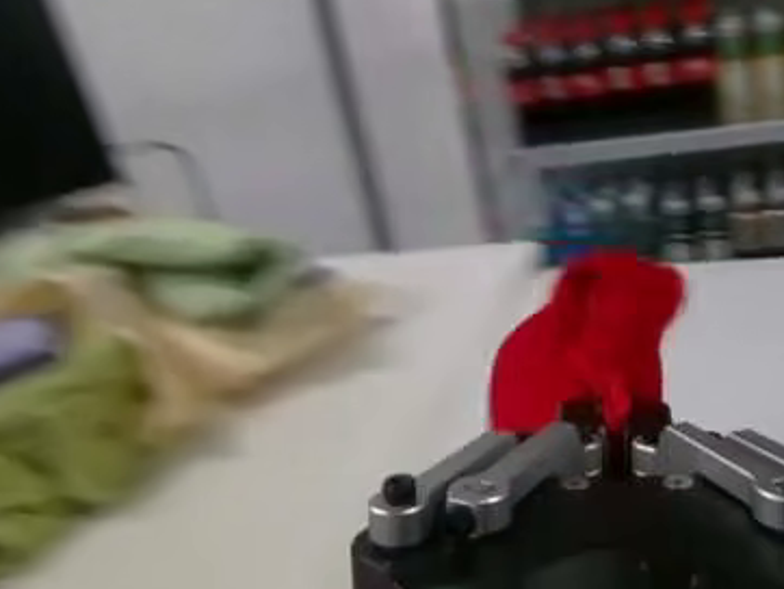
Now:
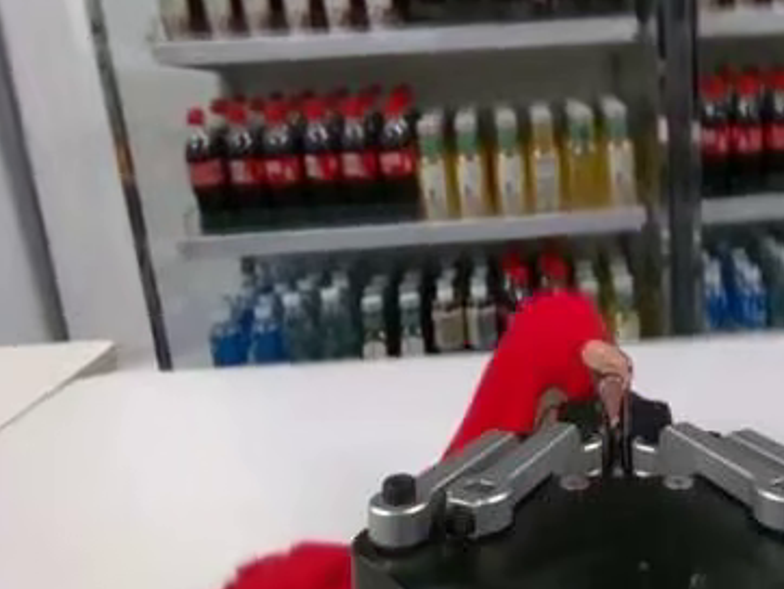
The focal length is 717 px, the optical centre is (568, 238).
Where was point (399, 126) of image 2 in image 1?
[700, 31]
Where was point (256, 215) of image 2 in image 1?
[571, 126]
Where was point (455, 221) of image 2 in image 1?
[759, 123]
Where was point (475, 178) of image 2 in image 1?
[777, 78]
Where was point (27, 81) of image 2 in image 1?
[346, 20]
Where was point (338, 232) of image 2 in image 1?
[646, 140]
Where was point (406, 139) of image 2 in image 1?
[706, 43]
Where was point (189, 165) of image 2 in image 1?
[508, 84]
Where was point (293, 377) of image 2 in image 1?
[725, 273]
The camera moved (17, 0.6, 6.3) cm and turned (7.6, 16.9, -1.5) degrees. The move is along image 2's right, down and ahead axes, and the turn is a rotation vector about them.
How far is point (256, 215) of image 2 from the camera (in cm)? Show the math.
Match in image 1: (571, 126)
Lens distortion: small
Without the rotation = (571, 126) rotated by (-7.6, -16.9, 1.5) degrees = (356, 217)
Disparity in x = 356 - 256 = 100 px
Pixels from centre = 356 - 568 = -212 px
Depth = (focal length × move right - pixels from centre × move ahead) / disparity = (717 × 17 - (-212) × 6.3) / 100 = (12189 - (-1335.6)) / 100 = 13524.6 / 100 = 135.2 cm
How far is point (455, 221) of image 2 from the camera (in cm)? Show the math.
Match in image 1: (759, 123)
Lens distortion: small
Without the rotation = (759, 123) rotated by (-7.6, -16.9, 1.5) degrees = (544, 224)
Disparity in x = 544 - 455 = 89 px
Pixels from centre = 544 - 568 = -24 px
Depth = (focal length × move right - pixels from centre × move ahead) / disparity = (717 × 17 - (-24) × 6.3) / 89 = (12189 - (-151.2)) / 89 = 12340.2 / 89 = 138.7 cm
